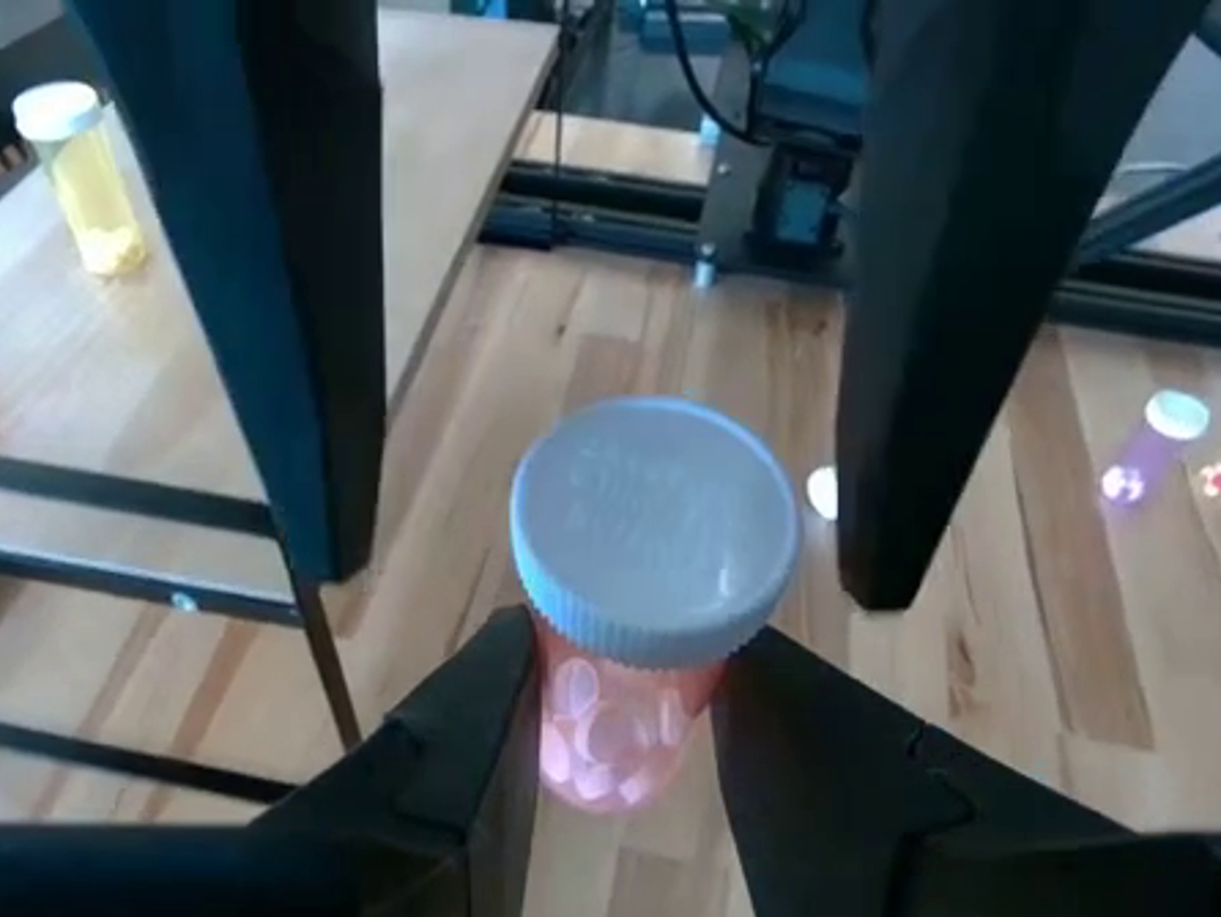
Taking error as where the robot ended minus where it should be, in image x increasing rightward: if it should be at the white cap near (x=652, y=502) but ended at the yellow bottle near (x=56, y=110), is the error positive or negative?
negative
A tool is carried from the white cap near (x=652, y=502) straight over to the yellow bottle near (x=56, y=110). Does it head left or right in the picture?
left
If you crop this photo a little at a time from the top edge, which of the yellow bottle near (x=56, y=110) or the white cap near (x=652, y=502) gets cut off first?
the yellow bottle
